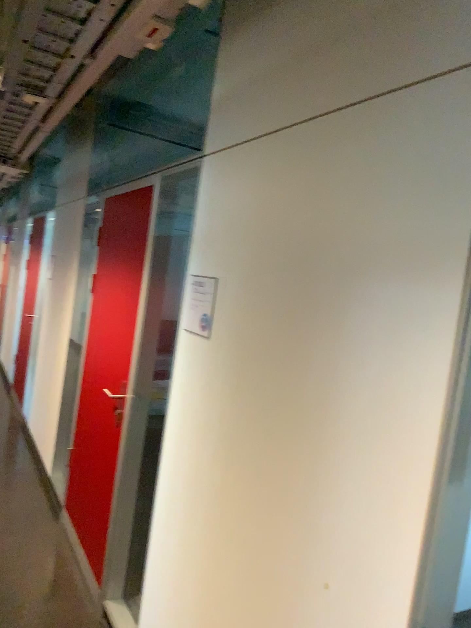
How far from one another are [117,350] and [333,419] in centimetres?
164

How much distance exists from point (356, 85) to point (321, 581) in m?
1.13

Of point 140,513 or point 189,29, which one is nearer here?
point 140,513

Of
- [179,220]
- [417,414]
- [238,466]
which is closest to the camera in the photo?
[417,414]

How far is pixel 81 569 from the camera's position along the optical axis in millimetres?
2787

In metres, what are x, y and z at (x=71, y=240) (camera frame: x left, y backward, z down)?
(1.27, -4.07, -0.52)

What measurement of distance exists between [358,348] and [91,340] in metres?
2.23

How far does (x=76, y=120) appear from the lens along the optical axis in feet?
12.9

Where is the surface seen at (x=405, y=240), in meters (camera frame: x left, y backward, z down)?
(-0.34, -1.05, -0.13)

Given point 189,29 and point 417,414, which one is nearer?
point 417,414

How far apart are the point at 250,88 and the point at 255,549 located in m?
1.37

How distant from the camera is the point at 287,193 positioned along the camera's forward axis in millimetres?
1427

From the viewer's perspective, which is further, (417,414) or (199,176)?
(199,176)

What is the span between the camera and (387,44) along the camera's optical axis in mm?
1139

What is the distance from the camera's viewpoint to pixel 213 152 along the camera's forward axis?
1.87 metres

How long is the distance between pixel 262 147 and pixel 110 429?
1.65 m

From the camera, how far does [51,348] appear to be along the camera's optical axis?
4.14 meters

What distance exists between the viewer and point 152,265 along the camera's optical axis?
8.08ft

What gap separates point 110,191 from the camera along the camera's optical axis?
2951 mm

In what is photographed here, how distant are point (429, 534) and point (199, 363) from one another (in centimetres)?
99

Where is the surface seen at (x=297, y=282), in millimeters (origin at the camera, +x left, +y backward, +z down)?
(-161, -1348, -65)

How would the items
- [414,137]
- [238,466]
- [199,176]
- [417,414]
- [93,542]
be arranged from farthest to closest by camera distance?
[93,542] > [199,176] > [238,466] > [414,137] > [417,414]

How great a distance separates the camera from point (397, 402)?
103 centimetres
